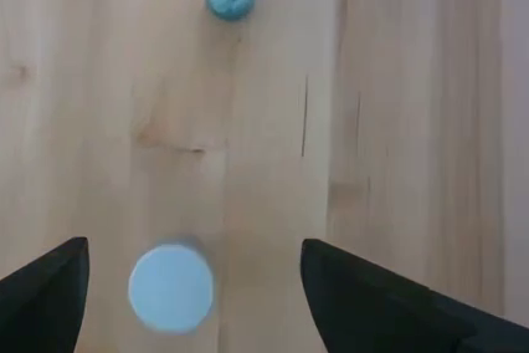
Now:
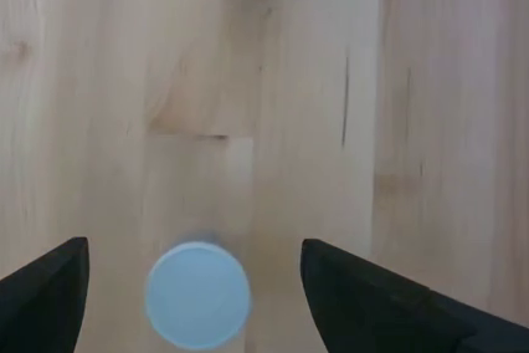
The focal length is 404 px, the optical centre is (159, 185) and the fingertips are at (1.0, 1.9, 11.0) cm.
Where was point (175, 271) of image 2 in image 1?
[151, 270]
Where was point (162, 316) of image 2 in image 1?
[143, 306]
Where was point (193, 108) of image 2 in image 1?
[173, 125]
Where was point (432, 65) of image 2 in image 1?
[378, 88]
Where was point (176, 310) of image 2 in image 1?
[154, 300]
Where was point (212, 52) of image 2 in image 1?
[190, 77]
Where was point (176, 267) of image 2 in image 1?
[152, 267]
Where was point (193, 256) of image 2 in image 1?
[167, 256]
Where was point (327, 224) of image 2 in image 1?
[289, 225]
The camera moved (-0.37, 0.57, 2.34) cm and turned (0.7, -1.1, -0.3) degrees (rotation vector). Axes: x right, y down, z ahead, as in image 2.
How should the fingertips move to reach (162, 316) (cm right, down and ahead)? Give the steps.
In image 1: (143, 306)
Lens distortion: small
Corrected for the turn = (143, 306) rotated by (-0.7, 1.1, 0.3) degrees = (150, 311)
Disparity in x = 150 - 162 = -12 px
Pixels from centre = 150 - 159 = -9 px
Depth = (focal length · move right - pixels from centre · move ahead) / disparity = (404 · (-0.37) - (-9) · 2.34) / (-12) = (-149.48 - (-21.06)) / (-12) = -128.42 / (-12) = 10.7 cm
Right of the camera = (x - centre x) · depth / focal length = (162 - 159) · 10.7 / 404 = 0.1 cm
Down from the camera = (y - centre y) · depth / focal length = (316 - 185) · 10.7 / 404 = 3.5 cm
Offset = (right, down, depth) - fingertips = (0.1, 3.5, 10.7) - (1.0, 1.9, 11.0) = (-0.9, 1.6, -0.3) cm
Between the fingers? maybe
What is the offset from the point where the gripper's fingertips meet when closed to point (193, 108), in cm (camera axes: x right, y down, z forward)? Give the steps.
In image 1: (173, 125)
Lens distortion: small
Corrected for the turn = (173, 125) rotated by (-0.7, 1.1, 0.3) degrees = (181, 130)
Disparity in y = 130 - 108 = 22 px
Pixels from centre = 130 - 185 = -55 px
Depth = (focal length · move down - pixels from centre · move ahead) / disparity = (404 · 0.57 - (-55) · 2.34) / 22 = (230.28 - (-128.7)) / 22 = 358.98 / 22 = 16.3 cm
Right of the camera = (x - centre x) · depth / focal length = (193 - 159) · 16.3 / 404 = 1.4 cm
Down from the camera = (y - centre y) · depth / focal length = (108 - 185) · 16.3 / 404 = -3.1 cm
Offset = (right, down, depth) - fingertips = (1.4, -3.1, 16.3) - (1.0, 1.9, 11.0) = (0.4, -5.0, 5.3) cm
Between the fingers? no
